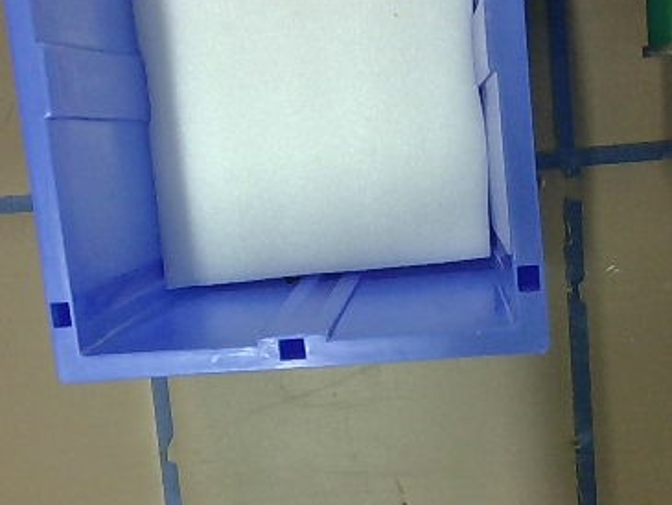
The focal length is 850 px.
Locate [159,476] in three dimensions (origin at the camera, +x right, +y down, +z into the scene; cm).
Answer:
(-10.6, 13.4, 51.4)

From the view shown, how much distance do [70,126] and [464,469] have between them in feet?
0.933

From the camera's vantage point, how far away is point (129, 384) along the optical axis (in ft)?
1.662

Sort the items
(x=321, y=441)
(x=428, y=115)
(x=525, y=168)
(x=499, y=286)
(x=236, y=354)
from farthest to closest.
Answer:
(x=321, y=441) → (x=428, y=115) → (x=499, y=286) → (x=236, y=354) → (x=525, y=168)

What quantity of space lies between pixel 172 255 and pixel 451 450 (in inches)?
7.54

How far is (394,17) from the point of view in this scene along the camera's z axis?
1.379 feet

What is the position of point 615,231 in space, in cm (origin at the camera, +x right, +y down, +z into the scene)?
(14.9, -1.1, 45.2)

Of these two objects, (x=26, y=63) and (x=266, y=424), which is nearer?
(x=26, y=63)

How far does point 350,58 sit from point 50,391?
0.269 meters

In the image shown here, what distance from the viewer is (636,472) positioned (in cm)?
47.2

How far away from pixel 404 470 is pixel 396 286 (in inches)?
5.14

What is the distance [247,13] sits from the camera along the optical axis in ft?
1.410

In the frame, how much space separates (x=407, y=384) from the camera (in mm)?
482

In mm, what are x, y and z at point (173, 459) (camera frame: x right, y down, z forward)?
(-97, 123, 511)

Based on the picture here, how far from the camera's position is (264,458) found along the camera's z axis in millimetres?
502

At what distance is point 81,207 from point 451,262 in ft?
0.605

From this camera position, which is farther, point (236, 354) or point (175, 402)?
point (175, 402)

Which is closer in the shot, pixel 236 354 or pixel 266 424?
pixel 236 354

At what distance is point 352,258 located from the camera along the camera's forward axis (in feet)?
1.442

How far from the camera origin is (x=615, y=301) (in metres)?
0.458

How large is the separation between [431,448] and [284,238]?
0.151m

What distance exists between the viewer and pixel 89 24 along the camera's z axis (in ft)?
1.271

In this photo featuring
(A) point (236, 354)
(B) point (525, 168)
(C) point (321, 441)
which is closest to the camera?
(B) point (525, 168)
